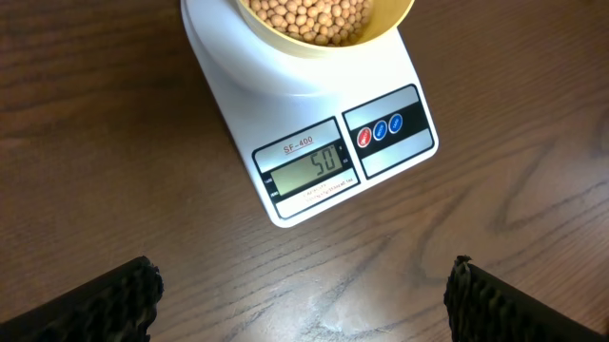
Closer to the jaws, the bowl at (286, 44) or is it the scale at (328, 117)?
the bowl
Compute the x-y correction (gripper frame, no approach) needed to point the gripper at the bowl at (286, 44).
left 0.011 m, up 0.061 m
